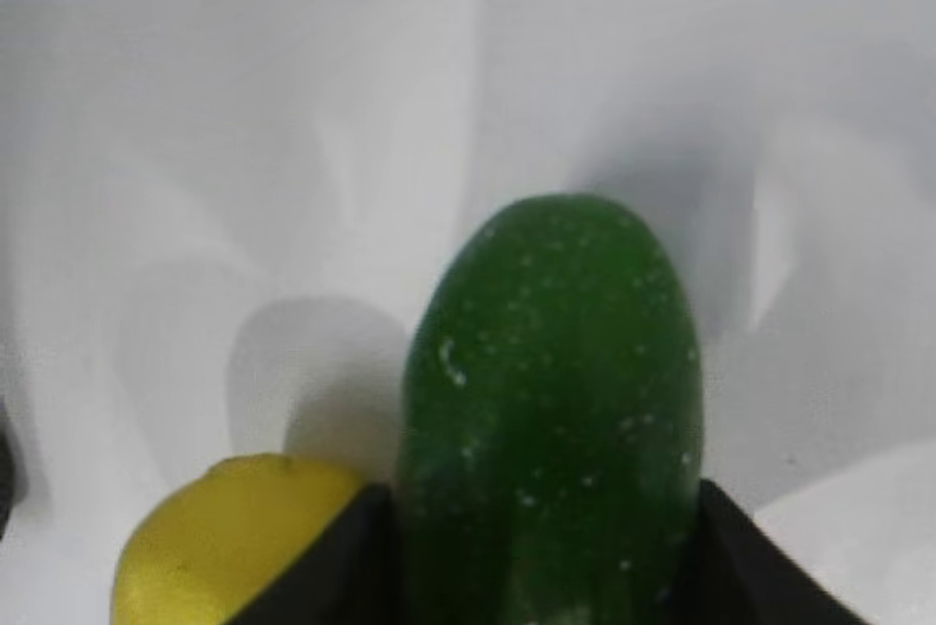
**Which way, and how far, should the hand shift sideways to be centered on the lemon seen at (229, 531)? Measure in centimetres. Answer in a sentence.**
Laterally, the lemon seen at (229, 531) lies away from the gripper tips by 4.8 centimeters to the left.

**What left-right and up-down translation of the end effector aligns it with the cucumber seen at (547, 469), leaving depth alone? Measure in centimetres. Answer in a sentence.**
Pointing the fingers straight at the cucumber seen at (547, 469) calls for a shift of 0.1 centimeters to the right and 2.4 centimeters up.

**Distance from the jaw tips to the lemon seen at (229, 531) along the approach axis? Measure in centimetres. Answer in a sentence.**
The approach depth from the fingertips to the lemon seen at (229, 531) is about 1.1 centimeters.

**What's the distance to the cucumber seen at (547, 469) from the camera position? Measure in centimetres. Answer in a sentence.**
The cucumber seen at (547, 469) appears at a camera distance of 9.3 centimeters.

